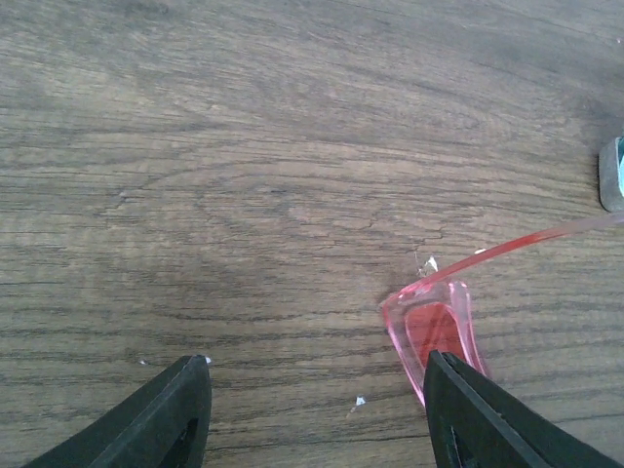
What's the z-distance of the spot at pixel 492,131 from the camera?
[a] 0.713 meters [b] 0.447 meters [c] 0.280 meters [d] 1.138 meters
[c]
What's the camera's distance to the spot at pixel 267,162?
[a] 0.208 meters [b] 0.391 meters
[a]
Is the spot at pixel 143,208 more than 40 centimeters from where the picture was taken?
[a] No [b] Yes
[a]
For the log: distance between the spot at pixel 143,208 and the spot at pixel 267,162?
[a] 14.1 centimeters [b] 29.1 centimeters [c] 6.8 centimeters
[c]
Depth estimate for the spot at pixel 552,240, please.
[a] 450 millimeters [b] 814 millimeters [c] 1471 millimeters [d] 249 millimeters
[d]
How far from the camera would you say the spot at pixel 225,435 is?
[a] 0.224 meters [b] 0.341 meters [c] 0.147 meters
[c]
